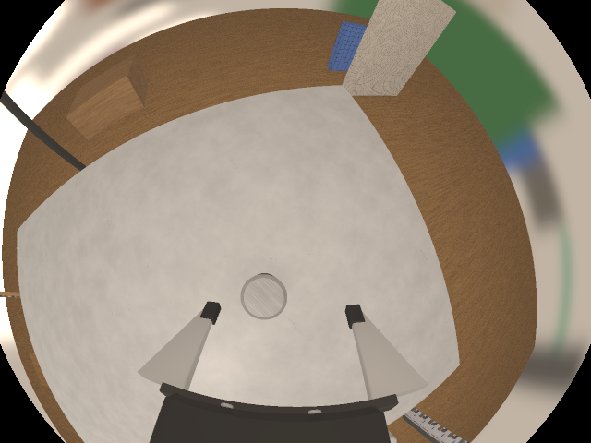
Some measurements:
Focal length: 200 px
Depth comparison of the can at (263, 296) and the spot at pixel (301, 349): the farther is the spot at pixel (301, 349).
Checking the spot at pixel (357, 28) against the spot at pixel (228, 149), the one with less depth is the spot at pixel (228, 149).
Of the two, the spot at pixel (391, 238) and the spot at pixel (395, 118), the one nearest the camera is the spot at pixel (391, 238).
The 3D distance between the spot at pixel (394, 129) and the can at (263, 296) comes to 204.8 cm.
The image puts the spot at pixel (138, 89) at a depth of 120.4 cm.
